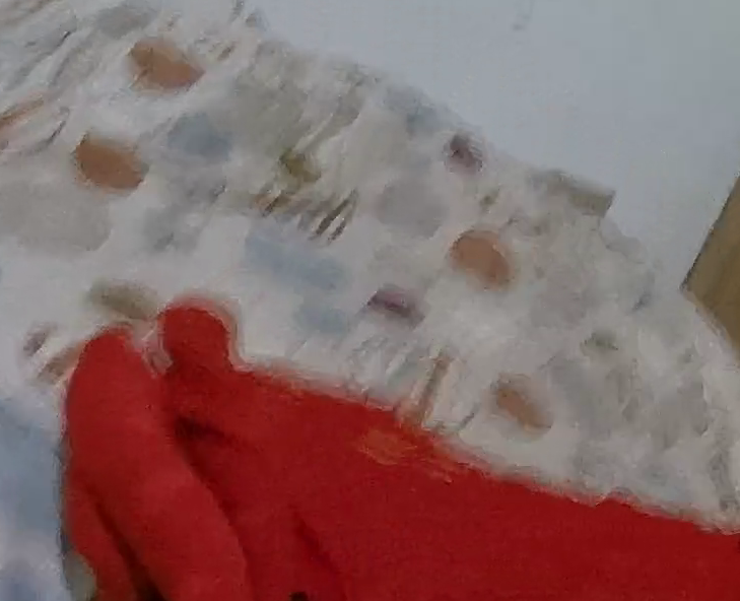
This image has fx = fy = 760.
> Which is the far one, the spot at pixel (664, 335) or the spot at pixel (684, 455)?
spot at pixel (664, 335)
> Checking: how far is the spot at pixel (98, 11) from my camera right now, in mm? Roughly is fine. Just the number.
582
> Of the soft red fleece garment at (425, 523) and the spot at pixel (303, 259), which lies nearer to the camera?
soft red fleece garment at (425, 523)
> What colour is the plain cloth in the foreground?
The plain cloth in the foreground is red.
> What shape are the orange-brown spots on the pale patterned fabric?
They are roughly oval.
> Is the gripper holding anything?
No gripper can be clearly made out in the photo, so it isn't possible to tell.
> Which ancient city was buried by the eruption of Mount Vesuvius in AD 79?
Pompeii
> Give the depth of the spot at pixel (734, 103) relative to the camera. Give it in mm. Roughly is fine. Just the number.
1528
